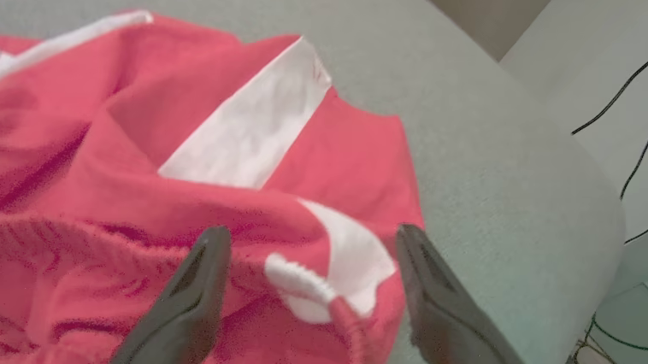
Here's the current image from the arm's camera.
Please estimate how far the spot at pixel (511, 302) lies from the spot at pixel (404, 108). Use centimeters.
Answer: 16.7 cm
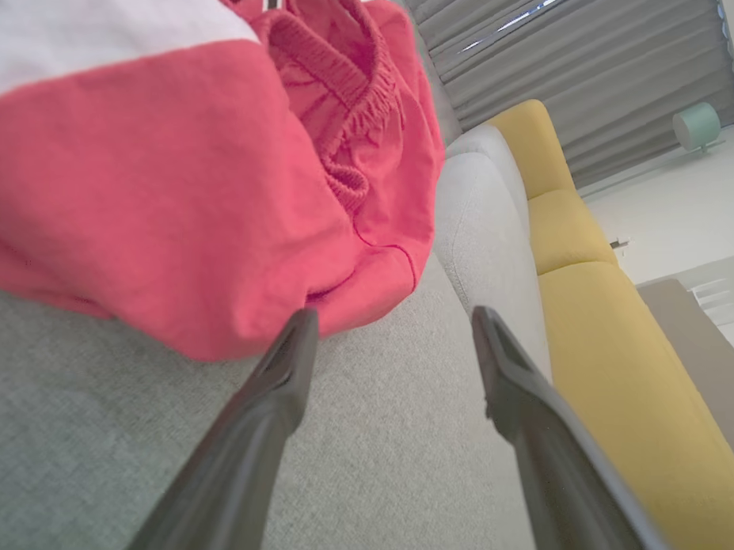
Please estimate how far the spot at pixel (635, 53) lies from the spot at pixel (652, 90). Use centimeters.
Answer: 32.2 cm
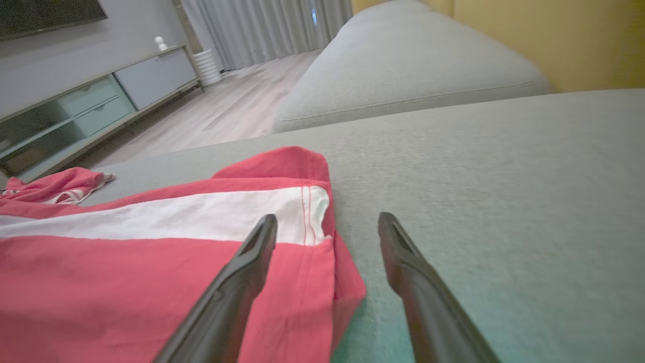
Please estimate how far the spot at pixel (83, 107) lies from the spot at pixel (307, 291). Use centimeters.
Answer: 238.7 cm
